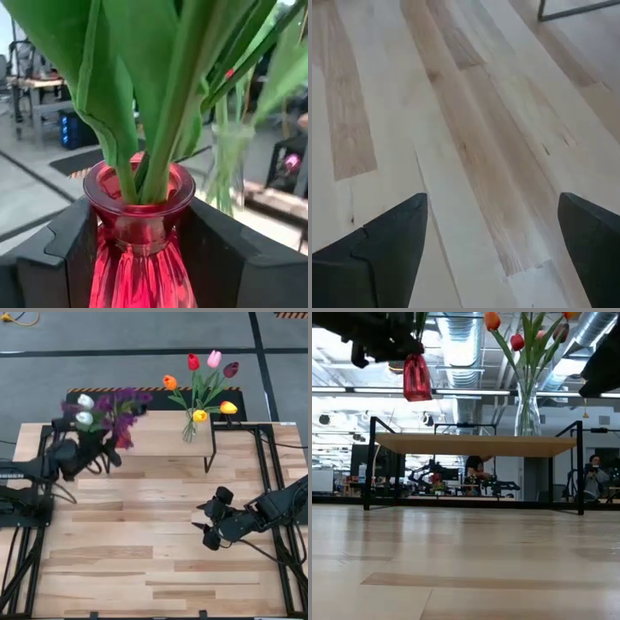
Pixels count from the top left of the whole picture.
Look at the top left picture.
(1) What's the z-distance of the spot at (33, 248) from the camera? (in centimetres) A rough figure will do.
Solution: 6
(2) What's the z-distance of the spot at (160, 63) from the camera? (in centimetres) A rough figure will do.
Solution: 6
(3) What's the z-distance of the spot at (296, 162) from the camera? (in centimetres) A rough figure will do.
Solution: 240
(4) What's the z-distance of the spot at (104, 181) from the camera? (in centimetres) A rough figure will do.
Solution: 10
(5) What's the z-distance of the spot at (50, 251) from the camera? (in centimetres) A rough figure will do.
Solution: 6
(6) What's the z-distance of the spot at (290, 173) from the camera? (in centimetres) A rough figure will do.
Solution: 245
